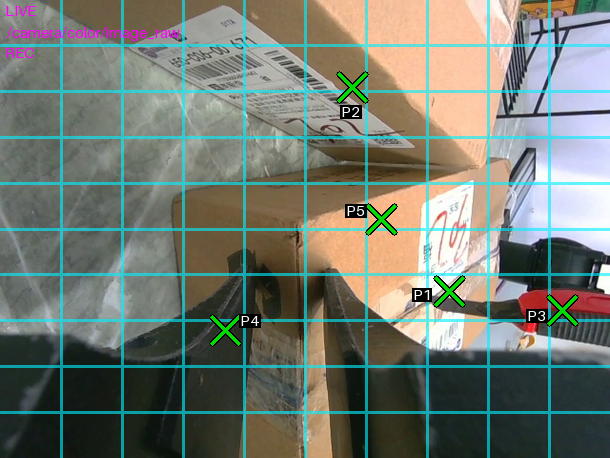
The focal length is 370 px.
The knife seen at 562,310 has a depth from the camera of 7.0 in.
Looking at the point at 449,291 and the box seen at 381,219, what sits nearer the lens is the box seen at 381,219.
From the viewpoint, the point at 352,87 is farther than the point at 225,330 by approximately 2.2 in.
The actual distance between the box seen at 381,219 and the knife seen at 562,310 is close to 4.0 in.
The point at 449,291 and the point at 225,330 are 7.7 in apart.
